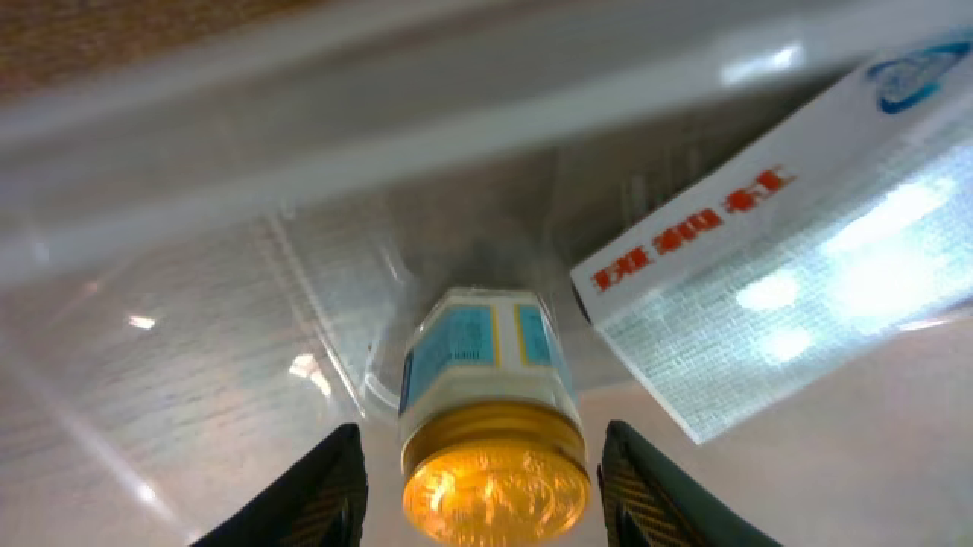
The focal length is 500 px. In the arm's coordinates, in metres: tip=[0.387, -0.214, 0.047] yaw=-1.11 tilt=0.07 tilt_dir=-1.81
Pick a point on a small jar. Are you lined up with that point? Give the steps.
Small jar: pixel (497, 485)
Where the gripper would land: (482, 448)
Offset right in the picture ≈ 0.003 m
Offset up in the picture ≈ -0.004 m
Picture right, in the arm's axes = (cos(yaw), sin(yaw)) = (cos(-1.11), sin(-1.11)) = (0.445, -0.896)
Picture up, in the arm's axes = (-sin(yaw), cos(yaw)) = (0.896, 0.445)
Move = offset right × picture right + offset up × picture up = 0.003 × (0.445, -0.896) + (-0.004) × (0.896, 0.445) = (-0.002, -0.004) m
Target = tip + move = (0.387, -0.214) + (-0.002, -0.004) = (0.385, -0.218) m
Distance to move = √((-0.002)² + (-0.004)²) = 0.004 m
Lined up (within 0.02 m)? 0.004 < 0.02, so yes
